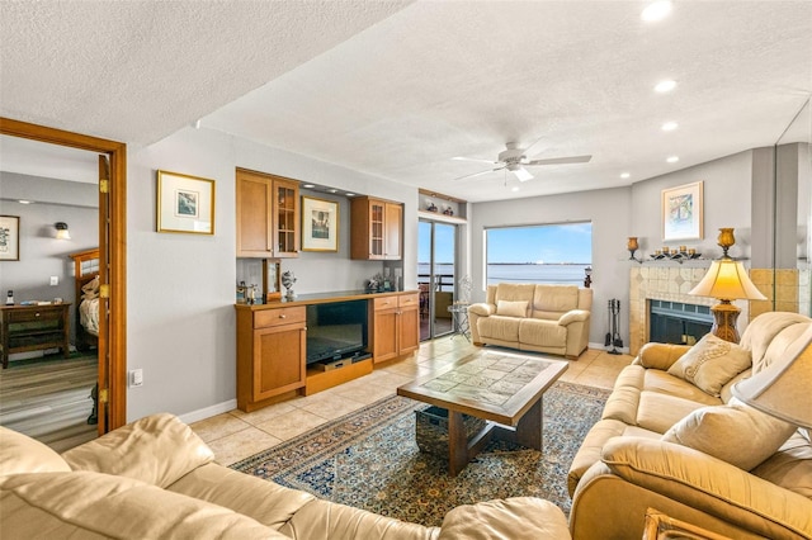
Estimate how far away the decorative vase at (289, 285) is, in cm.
405.5
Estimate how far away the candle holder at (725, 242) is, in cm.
377.7
